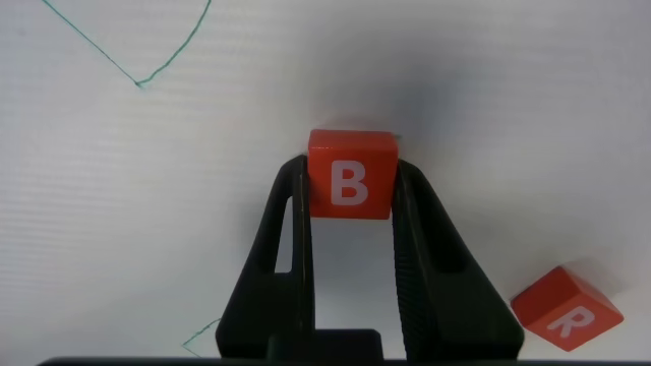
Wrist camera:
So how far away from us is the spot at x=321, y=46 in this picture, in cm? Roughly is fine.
~11 cm

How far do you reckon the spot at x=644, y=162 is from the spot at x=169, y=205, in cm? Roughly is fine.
~19 cm

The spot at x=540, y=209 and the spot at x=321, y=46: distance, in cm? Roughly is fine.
~11 cm

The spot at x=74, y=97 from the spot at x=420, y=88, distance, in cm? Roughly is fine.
~13 cm

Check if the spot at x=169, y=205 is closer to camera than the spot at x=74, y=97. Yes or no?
no

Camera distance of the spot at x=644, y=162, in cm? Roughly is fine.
~12 cm

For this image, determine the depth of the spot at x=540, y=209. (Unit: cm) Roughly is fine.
~13 cm

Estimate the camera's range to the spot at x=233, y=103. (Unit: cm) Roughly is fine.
~12 cm

